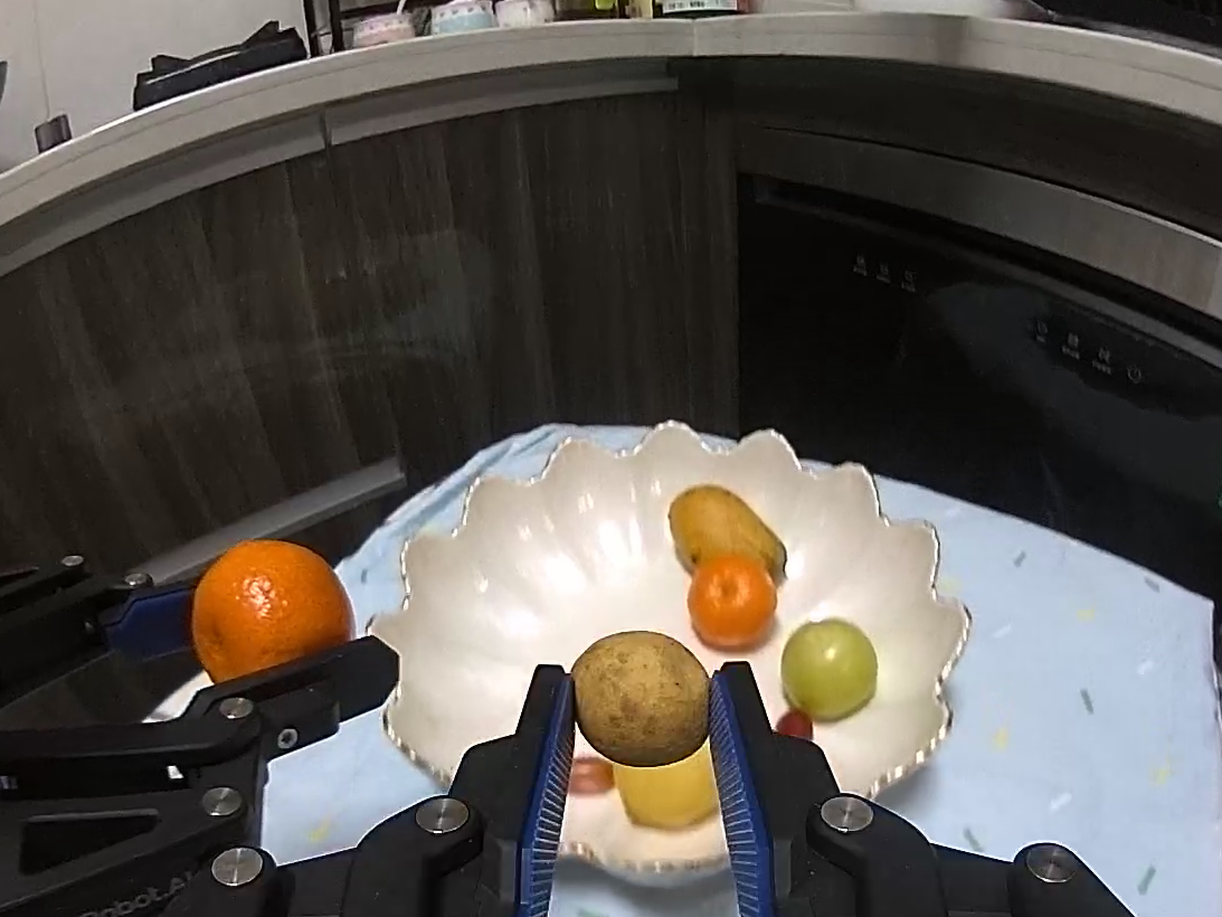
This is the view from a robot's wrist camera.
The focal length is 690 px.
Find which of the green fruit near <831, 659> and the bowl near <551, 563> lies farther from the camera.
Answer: the bowl
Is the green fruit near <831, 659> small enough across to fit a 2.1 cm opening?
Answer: no
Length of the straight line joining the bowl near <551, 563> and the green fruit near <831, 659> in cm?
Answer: approx. 17.8 cm
